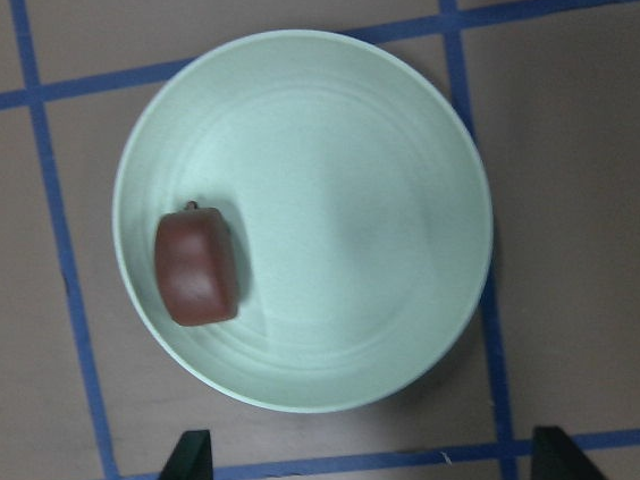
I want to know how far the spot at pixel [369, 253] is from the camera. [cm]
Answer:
29.2
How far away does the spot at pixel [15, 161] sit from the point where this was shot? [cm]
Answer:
31.3
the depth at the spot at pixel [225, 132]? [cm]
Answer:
29.4
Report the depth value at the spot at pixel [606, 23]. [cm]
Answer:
27.1
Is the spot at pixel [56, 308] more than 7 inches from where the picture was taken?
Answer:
Yes
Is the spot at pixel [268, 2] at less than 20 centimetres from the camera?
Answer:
No
